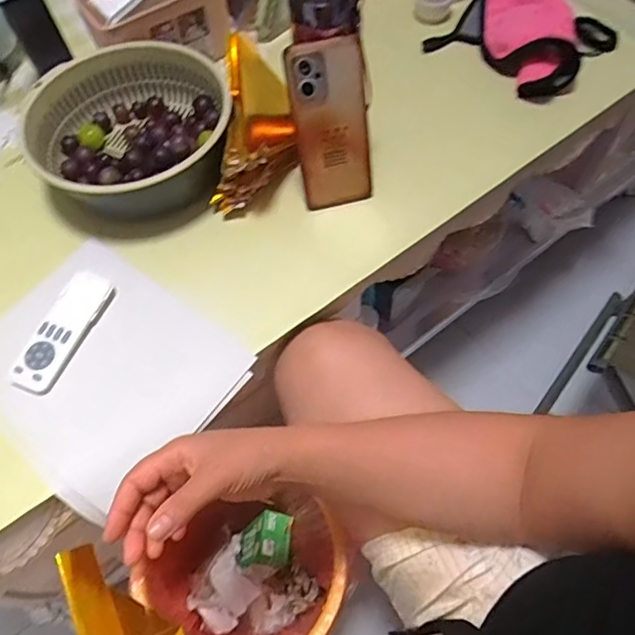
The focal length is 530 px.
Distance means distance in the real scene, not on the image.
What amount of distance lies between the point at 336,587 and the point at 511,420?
32.7 cm

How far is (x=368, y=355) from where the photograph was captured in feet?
1.736

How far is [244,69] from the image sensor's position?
619 mm

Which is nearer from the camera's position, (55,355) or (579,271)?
(55,355)

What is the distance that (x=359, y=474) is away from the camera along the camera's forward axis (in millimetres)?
412

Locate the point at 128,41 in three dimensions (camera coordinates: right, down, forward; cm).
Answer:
(-22.4, -32.7, 62.6)

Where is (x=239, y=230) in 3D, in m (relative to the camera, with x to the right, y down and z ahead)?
(-0.087, -0.098, 0.592)

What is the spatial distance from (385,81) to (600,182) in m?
0.440

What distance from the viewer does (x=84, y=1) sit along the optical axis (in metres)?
0.634

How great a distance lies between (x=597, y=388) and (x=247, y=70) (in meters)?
0.752

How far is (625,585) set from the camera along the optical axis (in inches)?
12.73

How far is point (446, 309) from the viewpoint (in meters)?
0.952

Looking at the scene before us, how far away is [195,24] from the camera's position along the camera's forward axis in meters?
0.649

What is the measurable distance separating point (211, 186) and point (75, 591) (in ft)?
1.301

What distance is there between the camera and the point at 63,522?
0.482m

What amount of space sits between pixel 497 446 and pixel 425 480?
6.0cm

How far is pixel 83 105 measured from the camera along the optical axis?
2.092ft

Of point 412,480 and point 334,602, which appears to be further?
point 334,602

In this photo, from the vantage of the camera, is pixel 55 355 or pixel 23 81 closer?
pixel 55 355

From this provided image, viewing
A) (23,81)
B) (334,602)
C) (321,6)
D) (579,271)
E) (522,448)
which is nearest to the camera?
(522,448)

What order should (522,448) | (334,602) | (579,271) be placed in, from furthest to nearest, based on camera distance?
(579,271), (334,602), (522,448)

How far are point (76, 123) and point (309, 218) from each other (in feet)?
1.033

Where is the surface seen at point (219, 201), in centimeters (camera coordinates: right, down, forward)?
(-10.8, -12.8, 58.0)
